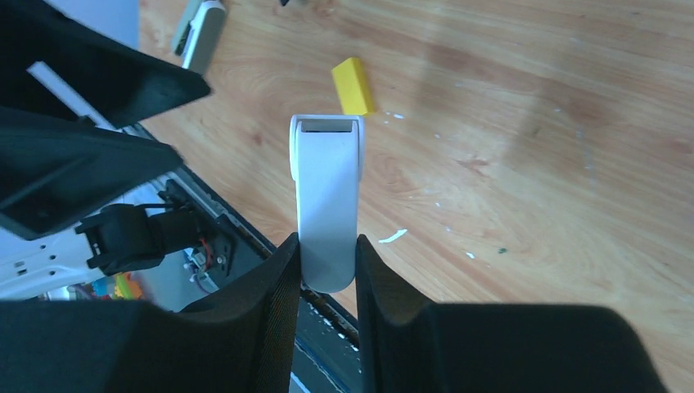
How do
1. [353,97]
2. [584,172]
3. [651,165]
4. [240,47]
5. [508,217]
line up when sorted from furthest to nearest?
[240,47]
[353,97]
[508,217]
[584,172]
[651,165]

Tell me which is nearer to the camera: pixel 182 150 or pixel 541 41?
pixel 541 41

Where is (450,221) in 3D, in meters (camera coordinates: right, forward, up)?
(0.085, 0.281, -0.022)

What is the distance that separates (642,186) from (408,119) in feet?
0.516

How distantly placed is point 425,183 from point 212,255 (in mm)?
377

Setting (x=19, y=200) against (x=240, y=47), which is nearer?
(x=19, y=200)

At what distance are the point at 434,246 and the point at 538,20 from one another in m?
0.176

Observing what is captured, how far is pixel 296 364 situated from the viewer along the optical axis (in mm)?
454

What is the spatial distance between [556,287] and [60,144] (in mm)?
292

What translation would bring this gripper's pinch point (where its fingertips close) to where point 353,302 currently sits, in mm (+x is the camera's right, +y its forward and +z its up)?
(17, 221, -94)

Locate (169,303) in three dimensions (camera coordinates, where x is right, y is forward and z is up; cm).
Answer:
(-35.3, 71.1, -22.1)

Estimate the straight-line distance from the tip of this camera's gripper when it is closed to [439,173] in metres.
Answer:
0.157

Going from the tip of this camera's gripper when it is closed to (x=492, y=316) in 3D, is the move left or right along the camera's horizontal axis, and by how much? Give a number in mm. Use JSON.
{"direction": "right", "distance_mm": 20}

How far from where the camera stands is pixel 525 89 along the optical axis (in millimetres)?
228

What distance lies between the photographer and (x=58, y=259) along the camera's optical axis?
1.343ft

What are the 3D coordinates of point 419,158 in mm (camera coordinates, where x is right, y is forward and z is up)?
(62, 288, 29)

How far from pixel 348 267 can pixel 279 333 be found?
51 mm

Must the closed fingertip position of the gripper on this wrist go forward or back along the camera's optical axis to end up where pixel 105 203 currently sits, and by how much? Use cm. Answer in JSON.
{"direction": "forward", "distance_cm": 2.5}

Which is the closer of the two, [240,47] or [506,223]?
[506,223]

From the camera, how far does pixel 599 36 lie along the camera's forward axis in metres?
0.199

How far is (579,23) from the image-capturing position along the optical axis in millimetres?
203

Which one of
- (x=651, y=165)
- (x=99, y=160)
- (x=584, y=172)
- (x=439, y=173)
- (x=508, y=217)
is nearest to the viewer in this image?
(x=99, y=160)

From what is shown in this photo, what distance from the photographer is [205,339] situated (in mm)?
46

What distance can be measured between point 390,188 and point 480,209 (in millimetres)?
80

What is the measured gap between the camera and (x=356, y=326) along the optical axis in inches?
14.93

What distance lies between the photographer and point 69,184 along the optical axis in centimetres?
16.1

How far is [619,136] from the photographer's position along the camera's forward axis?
0.659ft
